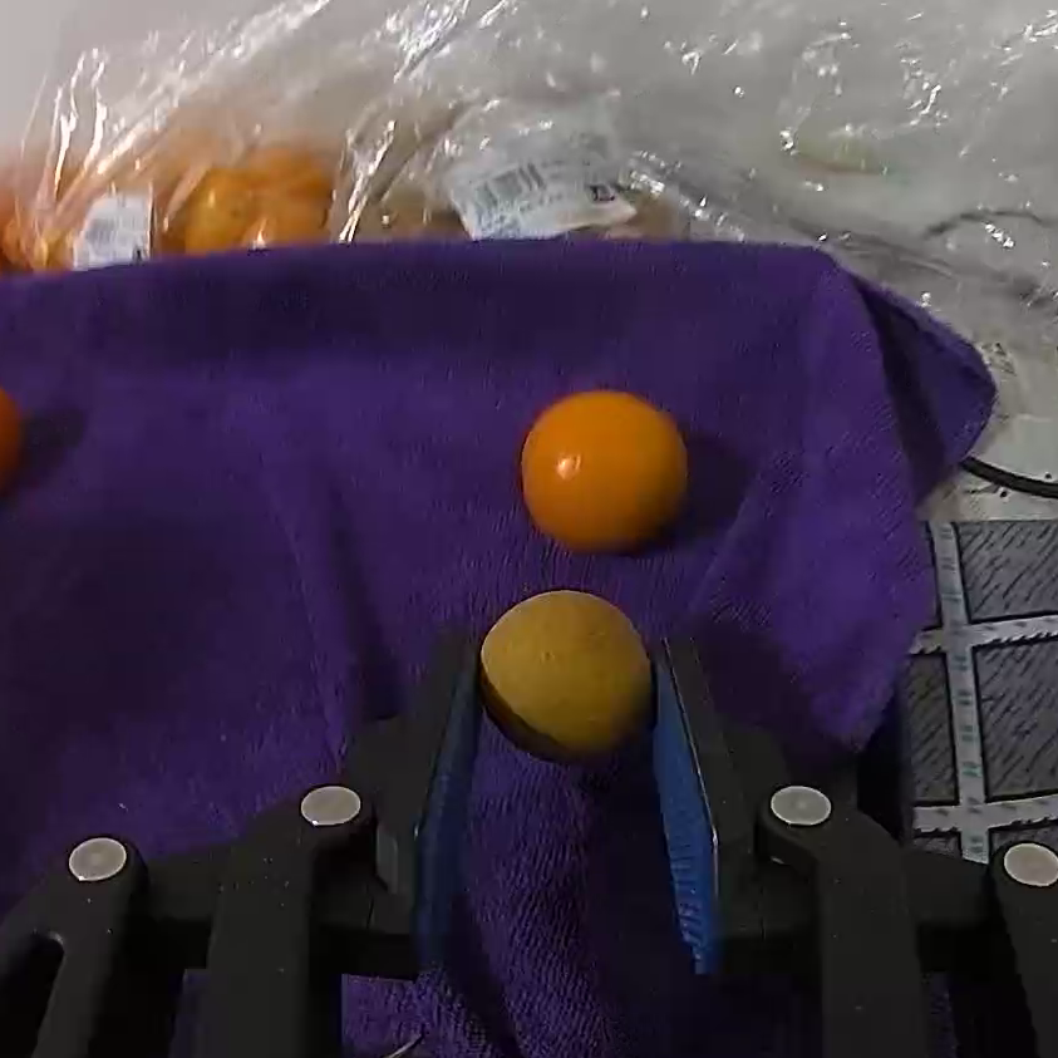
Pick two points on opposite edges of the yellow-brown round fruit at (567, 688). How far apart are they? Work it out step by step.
Physical size ≈ 2.7 cm
Opposite edges: (553, 591), (578, 757)
Size in the image = √((578 − 553)² + (757 − 591)²) = 168 px
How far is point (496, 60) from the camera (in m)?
0.247
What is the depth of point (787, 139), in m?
0.242
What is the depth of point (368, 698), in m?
0.148
